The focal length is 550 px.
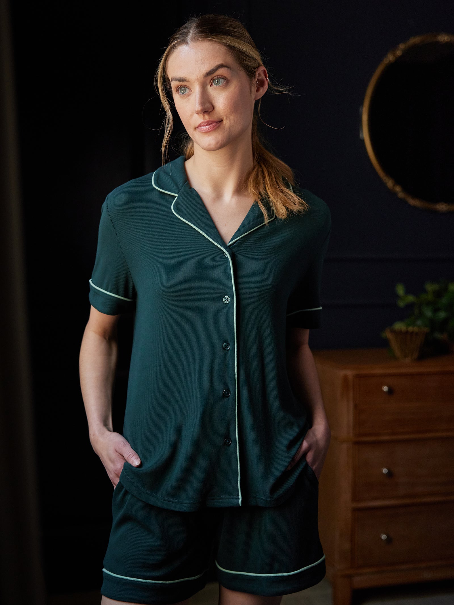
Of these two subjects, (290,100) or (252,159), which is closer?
(252,159)

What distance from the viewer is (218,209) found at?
1238mm

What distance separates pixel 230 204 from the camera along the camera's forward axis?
126cm

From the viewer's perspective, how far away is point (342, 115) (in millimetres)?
2879

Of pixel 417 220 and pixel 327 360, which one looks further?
pixel 417 220

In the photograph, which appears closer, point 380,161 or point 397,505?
point 397,505

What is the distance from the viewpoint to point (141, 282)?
1169mm

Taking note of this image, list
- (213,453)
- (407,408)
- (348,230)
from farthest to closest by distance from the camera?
1. (348,230)
2. (407,408)
3. (213,453)

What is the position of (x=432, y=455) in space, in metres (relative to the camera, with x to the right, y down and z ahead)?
(0.92, 0.68, 2.43)

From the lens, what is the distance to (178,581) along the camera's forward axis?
1.14m

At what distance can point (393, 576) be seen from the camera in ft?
7.97

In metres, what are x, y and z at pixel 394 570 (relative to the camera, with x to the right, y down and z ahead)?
(0.74, 1.19, 2.43)

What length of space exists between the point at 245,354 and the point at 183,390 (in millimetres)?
149

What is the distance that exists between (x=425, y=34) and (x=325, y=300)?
5.02ft

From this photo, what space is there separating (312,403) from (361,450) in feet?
3.76

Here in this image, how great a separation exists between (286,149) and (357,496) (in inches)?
66.8

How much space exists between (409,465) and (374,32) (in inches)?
86.4

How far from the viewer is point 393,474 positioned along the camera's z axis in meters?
2.41

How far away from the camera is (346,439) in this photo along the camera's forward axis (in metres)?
2.35

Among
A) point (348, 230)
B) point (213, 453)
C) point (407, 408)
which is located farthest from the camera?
point (348, 230)

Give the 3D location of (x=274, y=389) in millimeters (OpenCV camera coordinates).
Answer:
(102, 185, 1172)

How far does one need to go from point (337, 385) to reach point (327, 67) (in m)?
1.64

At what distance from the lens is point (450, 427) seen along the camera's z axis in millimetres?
2439
